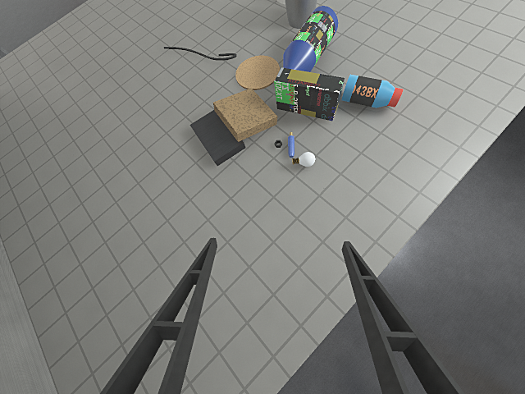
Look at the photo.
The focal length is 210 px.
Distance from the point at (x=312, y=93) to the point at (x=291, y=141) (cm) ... 8.6 centimeters
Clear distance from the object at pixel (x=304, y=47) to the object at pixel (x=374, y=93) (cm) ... 7.6 centimeters
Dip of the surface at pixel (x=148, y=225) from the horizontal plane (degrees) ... 0 degrees
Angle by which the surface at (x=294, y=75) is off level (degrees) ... 0 degrees
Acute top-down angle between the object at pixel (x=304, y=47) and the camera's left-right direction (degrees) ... 59 degrees
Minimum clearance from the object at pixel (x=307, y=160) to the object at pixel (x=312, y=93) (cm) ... 8.7 centimeters
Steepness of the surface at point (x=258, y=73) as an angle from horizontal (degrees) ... 0 degrees
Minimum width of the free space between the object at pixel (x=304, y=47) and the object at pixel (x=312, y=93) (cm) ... 0.7 centimeters
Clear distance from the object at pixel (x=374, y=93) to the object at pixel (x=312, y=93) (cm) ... 0.7 centimeters
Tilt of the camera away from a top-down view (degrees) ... 22 degrees
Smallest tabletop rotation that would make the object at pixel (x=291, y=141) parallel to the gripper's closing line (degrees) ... 90 degrees
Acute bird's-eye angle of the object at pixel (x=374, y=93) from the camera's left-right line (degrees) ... 24 degrees
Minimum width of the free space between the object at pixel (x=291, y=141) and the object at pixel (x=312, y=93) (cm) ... 4.9 centimeters
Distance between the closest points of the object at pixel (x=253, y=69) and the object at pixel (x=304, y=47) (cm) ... 1.8 centimeters
